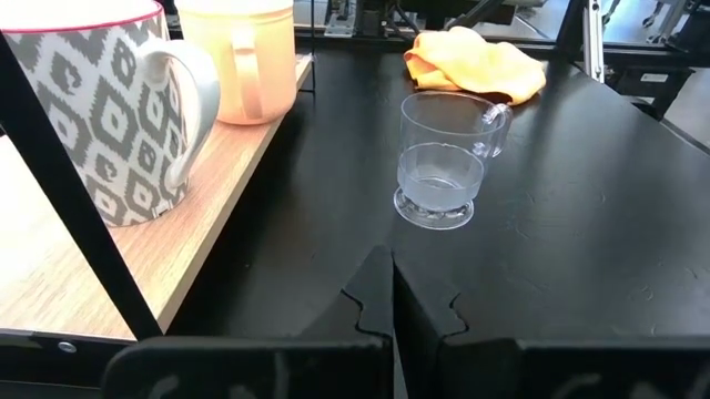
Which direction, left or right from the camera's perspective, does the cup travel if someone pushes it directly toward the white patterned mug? left
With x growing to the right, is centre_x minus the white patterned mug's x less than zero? no
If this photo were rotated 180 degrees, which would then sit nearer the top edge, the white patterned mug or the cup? the cup
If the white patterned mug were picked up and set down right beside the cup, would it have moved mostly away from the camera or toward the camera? away from the camera
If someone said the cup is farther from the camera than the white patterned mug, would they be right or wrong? right
